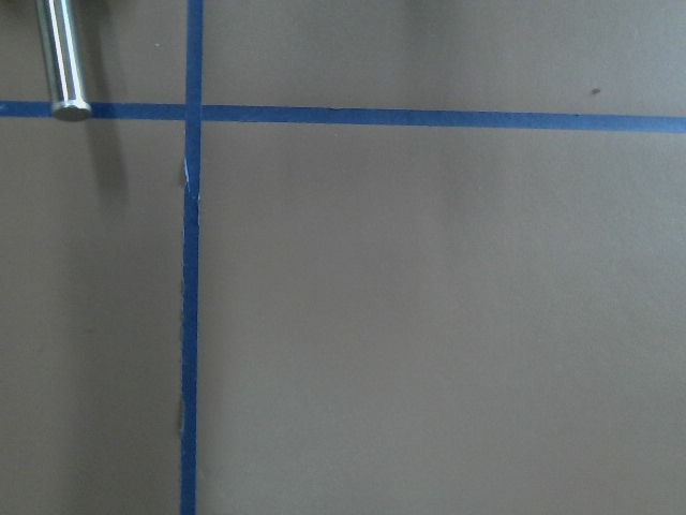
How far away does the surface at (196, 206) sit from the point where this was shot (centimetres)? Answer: Somewhere near 31.7 centimetres.
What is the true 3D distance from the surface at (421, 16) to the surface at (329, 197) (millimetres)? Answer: I get 132 millimetres.
